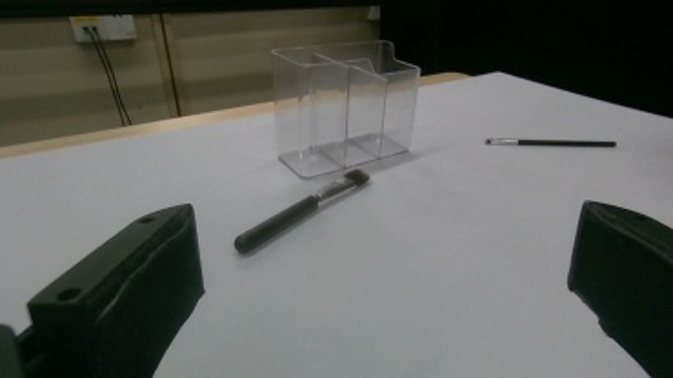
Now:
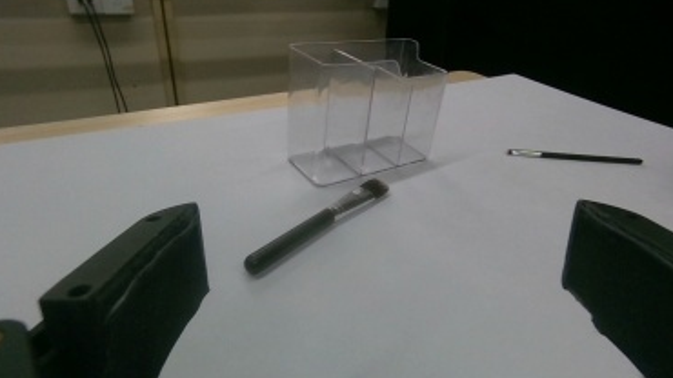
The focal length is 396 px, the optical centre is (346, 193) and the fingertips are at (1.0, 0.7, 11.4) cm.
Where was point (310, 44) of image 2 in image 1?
[291, 49]
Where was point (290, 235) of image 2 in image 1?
[276, 219]
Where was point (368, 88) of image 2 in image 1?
[344, 85]
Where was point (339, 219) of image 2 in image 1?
[322, 205]
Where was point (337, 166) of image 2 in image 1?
[322, 160]
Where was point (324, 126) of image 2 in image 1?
[308, 123]
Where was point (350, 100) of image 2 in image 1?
[329, 98]
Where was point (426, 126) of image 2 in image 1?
[404, 119]
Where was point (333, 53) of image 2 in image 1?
[313, 57]
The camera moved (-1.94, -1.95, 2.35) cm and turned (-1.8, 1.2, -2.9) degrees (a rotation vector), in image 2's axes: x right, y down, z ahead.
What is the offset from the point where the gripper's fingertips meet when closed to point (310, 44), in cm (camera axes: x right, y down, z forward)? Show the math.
Match in image 1: (291, 49)
Lens distortion: small
With the camera's turn undone = (291, 49) rotated by (1.8, -1.2, 2.9) degrees = (290, 31)
Disparity in x = 290 - 310 = -20 px
Pixels from centre = 290 - 346 = -56 px
Depth = (focal length * move right - pixels from centre * move ahead) / disparity = (396 * (-1.94) - (-56) * 2.35) / (-20) = (-768.24 - (-131.6)) / (-20) = -636.64 / (-20) = 31.8 cm
Right of the camera = (x - centre x) * depth / focal length = (310 - 346) * 31.8 / 396 = -2.9 cm
Down from the camera = (y - centre y) * depth / focal length = (44 - 193) * 31.8 / 396 = -12.0 cm
From the fingertips = (right, down, depth) - fingertips = (-2.9, -12.0, 31.8) - (1.0, 0.7, 11.4) = (-3.9, -12.7, 20.4) cm
Is that point where the fingertips would close? no
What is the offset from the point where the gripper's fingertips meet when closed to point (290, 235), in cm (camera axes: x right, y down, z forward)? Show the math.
Match in image 1: (276, 219)
Lens distortion: small
With the camera's turn undone = (276, 219) rotated by (1.8, -1.2, 2.9) degrees = (267, 203)
Disparity in y = 203 - 235 = -32 px
Pixels from centre = 203 - 193 = 10 px
Depth = (focal length * move down - pixels from centre * move ahead) / disparity = (396 * (-1.95) - 10 * 2.35) / (-32) = (-772.2 - 23.5) / (-32) = -795.7 / (-32) = 24.9 cm
Right of the camera = (x - centre x) * depth / focal length = (290 - 346) * 24.9 / 396 = -3.5 cm
Down from the camera = (y - centre y) * depth / focal length = (235 - 193) * 24.9 / 396 = 2.6 cm
From the fingertips = (right, down, depth) - fingertips = (-3.5, 2.6, 24.9) - (1.0, 0.7, 11.4) = (-4.5, 1.9, 13.5) cm
Is that point where the fingertips would close? no
